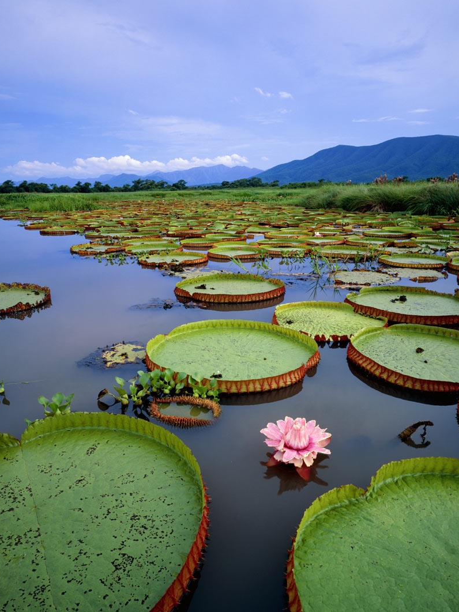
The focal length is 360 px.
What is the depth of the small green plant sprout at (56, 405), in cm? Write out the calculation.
Edge pixels: (38, 401), (74, 395)
Physical size: about 18.3 cm
Size in pixels = sqrt((74 - 38)^2 + (401 - 395)^2) = 36 px
Depth = focal length * physical size / size in pixels = 360 * 18.3 / 36 = 183.0 cm
